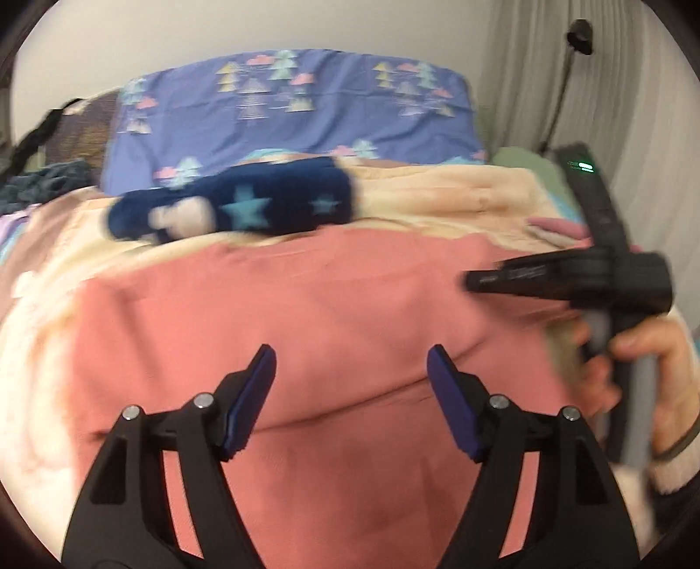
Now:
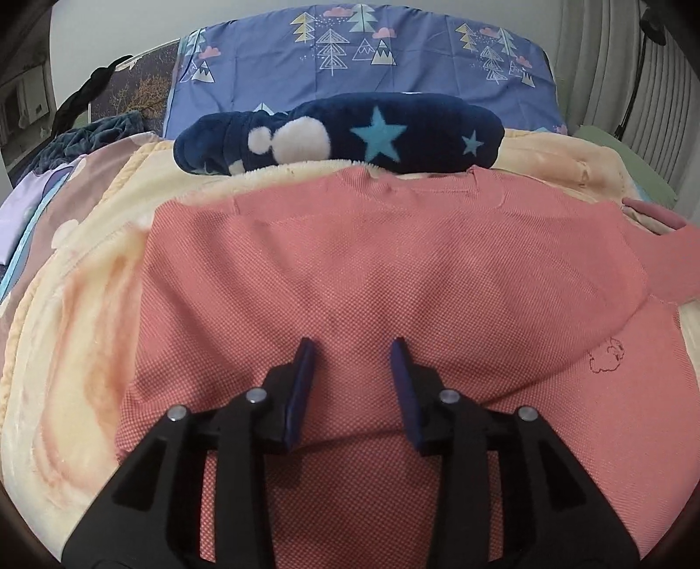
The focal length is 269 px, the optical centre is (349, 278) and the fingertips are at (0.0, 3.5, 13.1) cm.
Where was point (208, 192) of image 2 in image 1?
[120, 268]
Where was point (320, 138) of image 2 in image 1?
[202, 214]
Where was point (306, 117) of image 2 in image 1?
[194, 196]
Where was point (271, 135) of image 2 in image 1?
[165, 214]
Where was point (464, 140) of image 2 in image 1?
[315, 204]
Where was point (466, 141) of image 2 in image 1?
[318, 204]
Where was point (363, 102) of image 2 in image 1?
[236, 179]
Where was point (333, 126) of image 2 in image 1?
[214, 202]
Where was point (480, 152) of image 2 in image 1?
[338, 210]
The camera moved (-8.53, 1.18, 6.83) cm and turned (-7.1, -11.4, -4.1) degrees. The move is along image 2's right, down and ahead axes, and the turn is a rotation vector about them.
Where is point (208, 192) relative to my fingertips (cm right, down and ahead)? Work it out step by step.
Same point in image 1: (120, 268)
Lens distortion: too large to triangulate
Depth: about 17.8 cm
Right of the camera: about -10.8 cm
Down from the camera: about -6.5 cm
From the fingertips = (right, down, depth) - fingertips = (-10.8, -6.5, 17.8) - (0.0, 3.5, 13.1) = (-10.8, -10.0, 4.7) cm
Between the fingers? no
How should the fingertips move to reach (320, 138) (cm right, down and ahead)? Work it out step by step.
Same point in image 1: (202, 214)
Lens distortion: too large to triangulate
Depth: about 23.3 cm
Right of the camera: about -2.8 cm
Down from the camera: about -13.4 cm
From the fingertips = (right, down, depth) - fingertips = (-2.8, -13.4, 23.3) - (0.0, 3.5, 13.1) = (-2.8, -16.9, 10.2) cm
Between the fingers? no
